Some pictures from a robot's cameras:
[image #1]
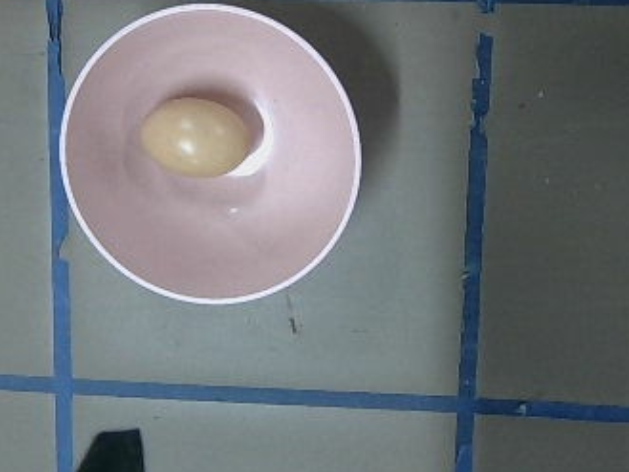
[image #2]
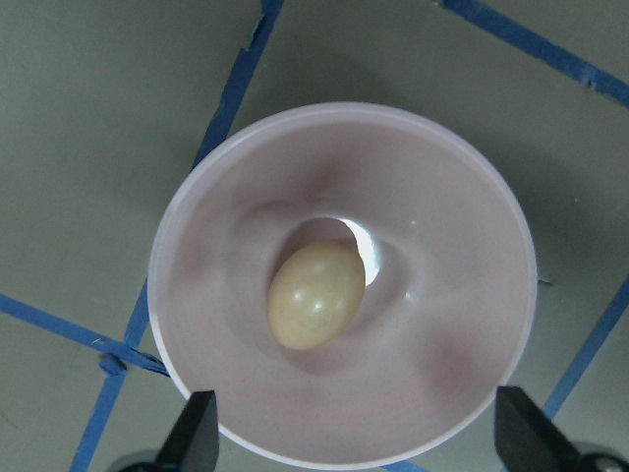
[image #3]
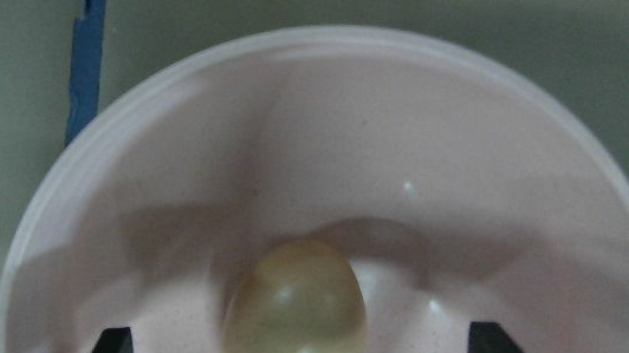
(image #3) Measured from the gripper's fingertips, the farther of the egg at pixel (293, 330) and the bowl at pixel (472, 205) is the bowl.
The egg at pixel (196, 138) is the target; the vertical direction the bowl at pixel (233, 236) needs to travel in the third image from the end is up.
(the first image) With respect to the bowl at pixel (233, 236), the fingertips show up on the right side of the frame.
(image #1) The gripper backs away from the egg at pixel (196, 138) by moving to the right.
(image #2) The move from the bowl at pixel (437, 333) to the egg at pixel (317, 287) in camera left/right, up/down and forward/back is 0.059 m to the left, 0.025 m up and 0.017 m back.
